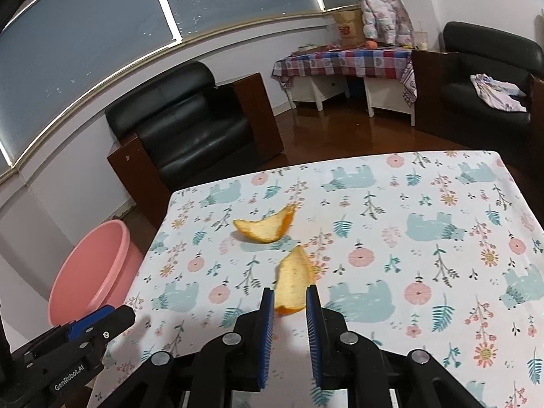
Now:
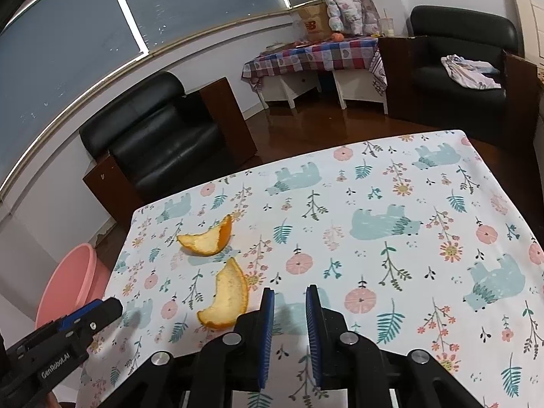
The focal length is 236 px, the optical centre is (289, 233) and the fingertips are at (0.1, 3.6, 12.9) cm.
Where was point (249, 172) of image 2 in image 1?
[304, 167]
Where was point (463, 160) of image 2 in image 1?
[498, 180]
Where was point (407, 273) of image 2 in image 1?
[455, 273]
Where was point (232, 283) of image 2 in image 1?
[296, 271]
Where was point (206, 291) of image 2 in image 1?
[263, 277]
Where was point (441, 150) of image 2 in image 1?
[480, 168]
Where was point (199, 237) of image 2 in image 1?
[254, 224]
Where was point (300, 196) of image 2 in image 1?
[357, 195]
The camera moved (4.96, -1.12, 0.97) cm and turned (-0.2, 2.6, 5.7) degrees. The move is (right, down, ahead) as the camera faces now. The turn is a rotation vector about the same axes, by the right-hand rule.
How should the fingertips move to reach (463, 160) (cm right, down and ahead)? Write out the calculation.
Same point in image 1: (498, 180)
Lens distortion: too large to triangulate
Depth ≈ 20.9 cm
Right of the camera ≈ 20.3 cm
Down from the camera ≈ -8.4 cm
Offset = (right, down, depth) - fingertips = (20.3, -8.4, 20.9) - (0.1, 3.6, 12.9) = (20.2, -12.0, 8.0) cm
Between the fingers? no
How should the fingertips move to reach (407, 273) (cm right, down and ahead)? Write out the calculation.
Same point in image 1: (455, 273)
Lens distortion: too large to triangulate
Depth ≈ 16.2 cm
Right of the camera ≈ 9.0 cm
Down from the camera ≈ 3.1 cm
Offset = (right, down, depth) - fingertips = (9.0, 3.1, 16.2) - (0.1, 3.6, 12.9) = (8.9, -0.5, 3.3) cm
Between the fingers? no
